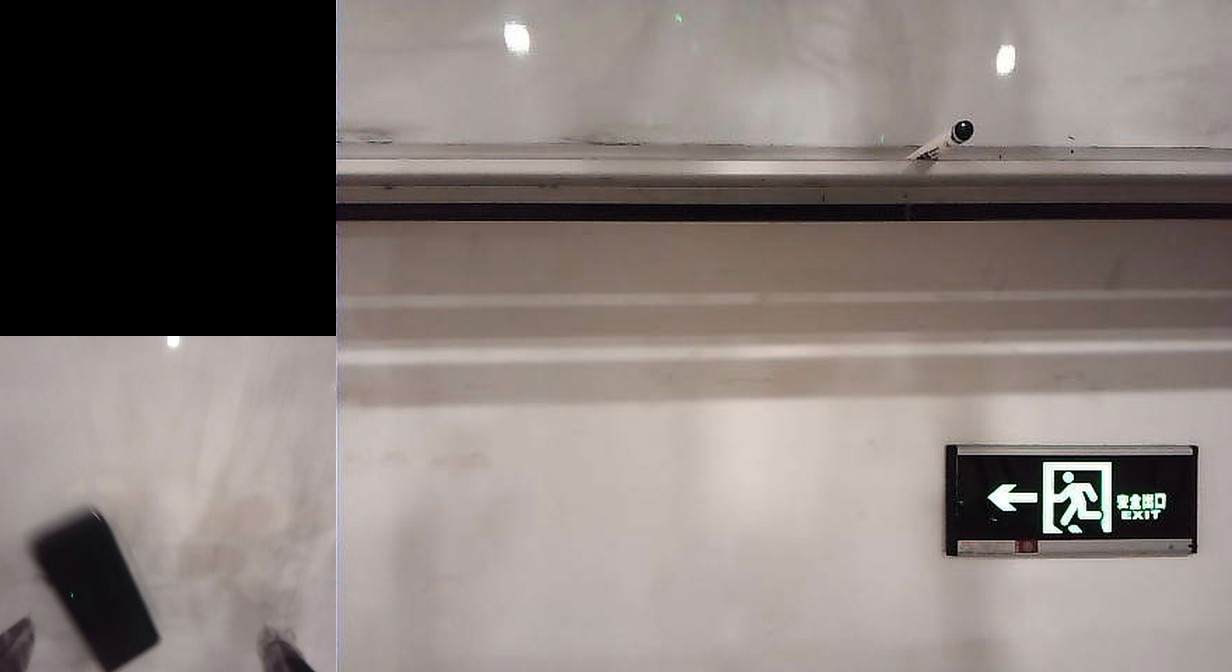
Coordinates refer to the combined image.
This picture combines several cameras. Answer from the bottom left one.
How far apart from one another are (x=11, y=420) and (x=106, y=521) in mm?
92

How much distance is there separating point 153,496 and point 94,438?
0.063 metres

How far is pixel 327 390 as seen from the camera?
29.2cm

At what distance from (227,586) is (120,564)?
0.114 metres

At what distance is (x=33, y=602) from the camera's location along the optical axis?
238 mm

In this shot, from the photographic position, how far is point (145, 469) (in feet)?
0.797

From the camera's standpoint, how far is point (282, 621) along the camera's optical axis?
0.353 meters

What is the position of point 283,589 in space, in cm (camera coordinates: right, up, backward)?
(12.5, -9.3, -34.0)

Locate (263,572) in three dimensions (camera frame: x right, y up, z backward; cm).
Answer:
(9.8, -7.0, -32.2)

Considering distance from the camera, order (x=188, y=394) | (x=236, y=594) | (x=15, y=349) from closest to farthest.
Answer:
1. (x=15, y=349)
2. (x=188, y=394)
3. (x=236, y=594)

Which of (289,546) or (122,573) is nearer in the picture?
(122,573)

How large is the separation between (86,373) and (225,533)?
174 millimetres

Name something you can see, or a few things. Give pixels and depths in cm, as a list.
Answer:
- black magnetic whiteboard eraser (95, 589): 25.3 cm
- glossy whiteboard (241, 476): 28.0 cm

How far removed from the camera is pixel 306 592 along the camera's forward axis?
35.6 cm

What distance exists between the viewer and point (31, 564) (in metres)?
0.230

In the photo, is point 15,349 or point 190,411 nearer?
point 15,349

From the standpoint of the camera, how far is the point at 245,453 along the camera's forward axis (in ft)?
0.901

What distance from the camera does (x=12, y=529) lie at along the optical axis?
218 millimetres
